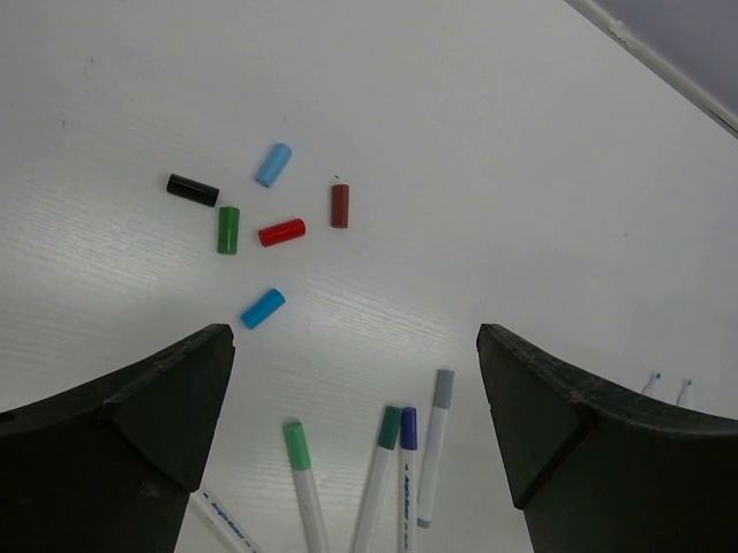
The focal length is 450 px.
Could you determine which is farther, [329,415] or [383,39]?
[383,39]

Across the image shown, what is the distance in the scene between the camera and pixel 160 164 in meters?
0.281

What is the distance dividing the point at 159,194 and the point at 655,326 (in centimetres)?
49.2

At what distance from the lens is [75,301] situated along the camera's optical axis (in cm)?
25.9

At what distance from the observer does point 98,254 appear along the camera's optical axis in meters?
0.265

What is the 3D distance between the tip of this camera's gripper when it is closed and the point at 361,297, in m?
0.187

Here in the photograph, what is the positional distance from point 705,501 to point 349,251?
29.0cm

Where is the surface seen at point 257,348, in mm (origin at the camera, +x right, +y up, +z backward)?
(-77, -44, -303)

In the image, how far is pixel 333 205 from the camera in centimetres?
32.6

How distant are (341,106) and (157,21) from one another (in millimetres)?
130

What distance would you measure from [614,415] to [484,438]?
0.332 meters

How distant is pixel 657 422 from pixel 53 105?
1.052 feet

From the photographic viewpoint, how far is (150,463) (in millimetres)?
95

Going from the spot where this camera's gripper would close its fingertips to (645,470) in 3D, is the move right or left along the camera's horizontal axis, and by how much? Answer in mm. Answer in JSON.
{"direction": "right", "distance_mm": 43}

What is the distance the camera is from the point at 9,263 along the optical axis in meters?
0.246

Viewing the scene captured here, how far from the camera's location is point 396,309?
13.71 inches

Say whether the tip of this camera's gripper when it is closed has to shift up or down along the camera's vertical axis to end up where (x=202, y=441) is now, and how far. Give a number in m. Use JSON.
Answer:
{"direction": "down", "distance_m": 0.027}

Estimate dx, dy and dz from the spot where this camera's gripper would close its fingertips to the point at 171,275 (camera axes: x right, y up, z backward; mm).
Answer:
(-120, 21, -132)

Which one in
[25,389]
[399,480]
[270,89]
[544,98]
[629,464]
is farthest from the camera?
[544,98]

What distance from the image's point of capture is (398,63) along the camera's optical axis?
0.357 m

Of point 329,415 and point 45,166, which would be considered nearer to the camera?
point 45,166

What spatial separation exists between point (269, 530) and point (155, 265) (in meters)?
0.191

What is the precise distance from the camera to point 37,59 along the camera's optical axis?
0.255 metres

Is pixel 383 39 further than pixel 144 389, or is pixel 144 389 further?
pixel 383 39

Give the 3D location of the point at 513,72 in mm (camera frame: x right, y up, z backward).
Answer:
(129, 193, -409)

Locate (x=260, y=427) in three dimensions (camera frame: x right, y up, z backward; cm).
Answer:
(-7.5, -9.7, -30.1)

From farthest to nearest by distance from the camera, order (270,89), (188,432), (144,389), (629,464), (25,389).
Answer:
(270,89) → (25,389) → (188,432) → (144,389) → (629,464)
